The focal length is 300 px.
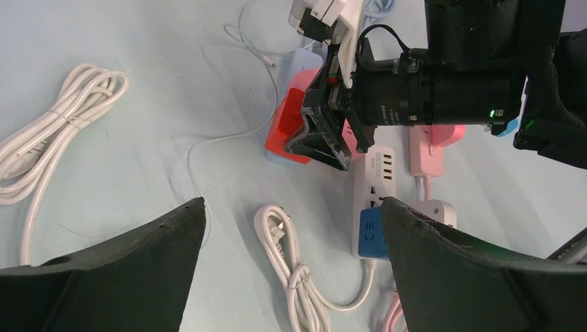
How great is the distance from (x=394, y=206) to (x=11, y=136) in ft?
1.18

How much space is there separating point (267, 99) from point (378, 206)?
214 millimetres

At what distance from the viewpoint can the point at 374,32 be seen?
1.726 ft

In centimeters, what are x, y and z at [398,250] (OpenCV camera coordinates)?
(4.3, 3.5, 12.3)

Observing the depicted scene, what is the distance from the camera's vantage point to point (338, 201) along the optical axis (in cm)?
41.8

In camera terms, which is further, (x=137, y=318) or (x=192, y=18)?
(x=192, y=18)

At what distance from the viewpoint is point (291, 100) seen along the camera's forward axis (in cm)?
32.4

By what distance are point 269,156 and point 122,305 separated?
1.060ft

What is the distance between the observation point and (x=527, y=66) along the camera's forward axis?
0.604 ft

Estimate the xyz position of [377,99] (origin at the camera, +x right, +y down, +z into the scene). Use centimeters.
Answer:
(6.7, -5.5, 24.5)

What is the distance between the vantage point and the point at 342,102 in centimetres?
23.1

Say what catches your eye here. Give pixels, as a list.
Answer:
- white cord (304, 290)

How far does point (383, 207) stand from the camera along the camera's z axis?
146 millimetres

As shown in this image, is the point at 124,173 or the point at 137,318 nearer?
the point at 137,318

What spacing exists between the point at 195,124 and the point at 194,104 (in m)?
0.03

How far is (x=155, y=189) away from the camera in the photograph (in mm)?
348

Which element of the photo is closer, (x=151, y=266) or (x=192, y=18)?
(x=151, y=266)

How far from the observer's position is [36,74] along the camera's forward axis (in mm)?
340
